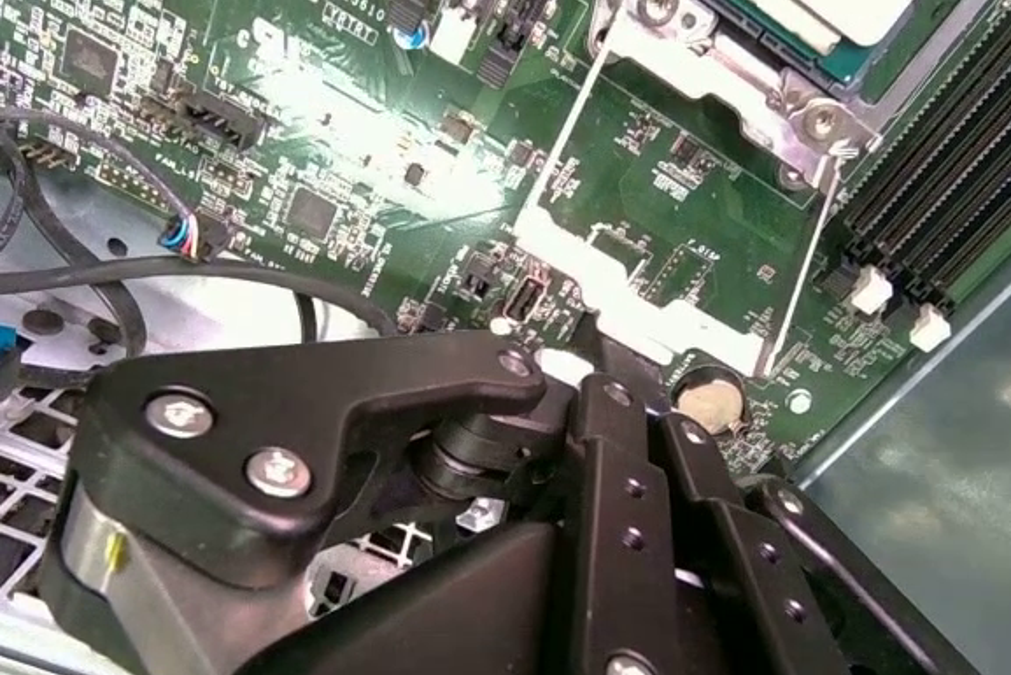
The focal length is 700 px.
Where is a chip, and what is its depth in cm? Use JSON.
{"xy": [309, 211], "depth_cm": 18.1}
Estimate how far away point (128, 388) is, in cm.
7.3
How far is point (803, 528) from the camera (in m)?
0.109
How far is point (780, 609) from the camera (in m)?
0.082
